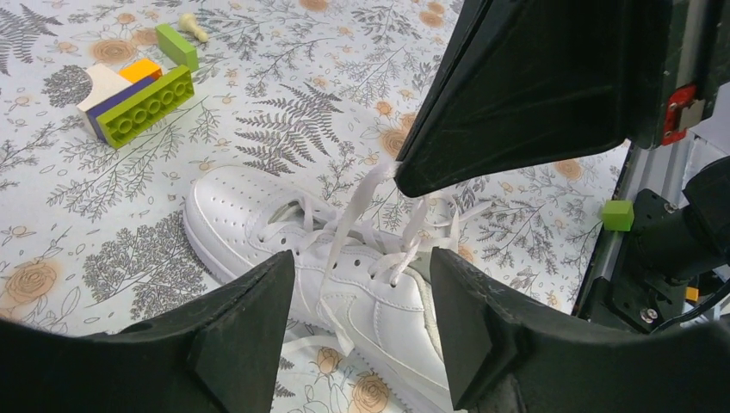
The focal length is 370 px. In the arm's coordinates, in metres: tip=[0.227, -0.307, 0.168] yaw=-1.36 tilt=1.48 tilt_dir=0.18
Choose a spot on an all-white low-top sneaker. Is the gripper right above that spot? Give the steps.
All-white low-top sneaker: pixel (361, 296)
Spot straight below the gripper: (324, 329)
Error right in the image ≈ 0.015 m
Error up in the image ≈ 0.010 m
Image right, in the arm's axes = (cos(yaw), sin(yaw)) = (cos(-1.36), sin(-1.36)) = (0.209, -0.978)
Image up, in the arm's axes = (-sin(yaw), cos(yaw)) = (0.978, 0.209)
Move = error right * image right + error up * image up = 0.015 * (0.209, -0.978) + 0.010 * (0.978, 0.209) = (0.013, -0.013) m
Target = tip + move = (0.227, -0.307) + (0.013, -0.013) = (0.240, -0.320) m
Distance to move = sqrt(0.013^2 + (-0.013)^2) = 0.018 m
Lined up (within 0.02 m)? 0.018 < 0.02, so yes
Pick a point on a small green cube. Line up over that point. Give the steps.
Small green cube: pixel (616, 215)
Spot straight below the gripper: (324, 329)
Error right in the image ≈ 0.324 m
Error up in the image ≈ 0.159 m
Image right, in the arm's axes = (cos(yaw), sin(yaw)) = (cos(-1.36), sin(-1.36)) = (0.209, -0.978)
Image up, in the arm's axes = (-sin(yaw), cos(yaw)) = (0.978, 0.209)
Move = error right * image right + error up * image up = 0.324 * (0.209, -0.978) + 0.159 * (0.978, 0.209) = (0.223, -0.284) m
Target = tip + move = (0.227, -0.307) + (0.223, -0.284) = (0.450, -0.591) m
Distance to move = sqrt(0.223^2 + (-0.284)^2) = 0.361 m
Lined up to begin with (within 0.02 m)? 0.361 >= 0.02, so no
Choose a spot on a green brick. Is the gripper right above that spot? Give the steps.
Green brick: pixel (125, 120)
Spot straight below the gripper: (324, 329)
Error right in the image ≈ -0.178 m
Error up in the image ≈ 0.172 m
Image right, in the arm's axes = (cos(yaw), sin(yaw)) = (cos(-1.36), sin(-1.36)) = (0.209, -0.978)
Image up, in the arm's axes = (-sin(yaw), cos(yaw)) = (0.978, 0.209)
Move = error right * image right + error up * image up = -0.178 * (0.209, -0.978) + 0.172 * (0.978, 0.209) = (0.131, 0.210) m
Target = tip + move = (0.227, -0.307) + (0.131, 0.210) = (0.358, -0.097) m
Distance to move = sqrt(0.131^2 + 0.210^2) = 0.248 m
Lined up (within 0.02 m)? 0.248 >= 0.02, so no
